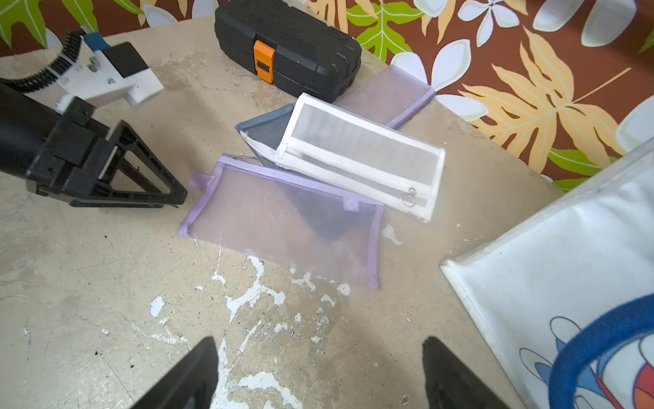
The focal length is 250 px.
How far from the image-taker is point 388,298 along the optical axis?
0.28 metres

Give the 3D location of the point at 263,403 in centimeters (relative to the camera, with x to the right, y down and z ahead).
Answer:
(-5.6, 16.3, 21.2)

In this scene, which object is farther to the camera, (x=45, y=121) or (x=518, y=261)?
(x=518, y=261)

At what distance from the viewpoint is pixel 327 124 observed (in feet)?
1.13

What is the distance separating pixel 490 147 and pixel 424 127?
13.1 cm

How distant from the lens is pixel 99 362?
7.99 inches

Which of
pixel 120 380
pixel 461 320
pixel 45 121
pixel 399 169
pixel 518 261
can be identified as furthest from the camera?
pixel 399 169

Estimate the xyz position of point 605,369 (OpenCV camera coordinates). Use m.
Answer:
(0.210, 0.116, 0.190)

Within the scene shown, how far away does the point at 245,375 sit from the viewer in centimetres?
21.9

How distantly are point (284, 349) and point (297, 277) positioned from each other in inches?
2.66

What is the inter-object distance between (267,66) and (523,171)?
484 millimetres

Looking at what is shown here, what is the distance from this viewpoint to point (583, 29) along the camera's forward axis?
363 mm

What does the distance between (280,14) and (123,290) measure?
45.8cm

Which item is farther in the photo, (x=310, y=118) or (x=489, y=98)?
(x=489, y=98)

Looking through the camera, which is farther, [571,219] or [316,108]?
[316,108]

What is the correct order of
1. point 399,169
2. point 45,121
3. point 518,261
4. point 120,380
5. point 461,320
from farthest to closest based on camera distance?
point 399,169 > point 461,320 > point 518,261 > point 120,380 > point 45,121

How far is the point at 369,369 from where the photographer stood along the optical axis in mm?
242

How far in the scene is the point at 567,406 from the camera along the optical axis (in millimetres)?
188

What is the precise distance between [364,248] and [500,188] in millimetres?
278

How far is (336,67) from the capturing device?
39.6 cm

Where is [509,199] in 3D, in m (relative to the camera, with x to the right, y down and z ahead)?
(0.299, -0.007, 0.414)

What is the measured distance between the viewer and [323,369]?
9.23 inches

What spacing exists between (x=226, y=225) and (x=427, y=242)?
0.26 m
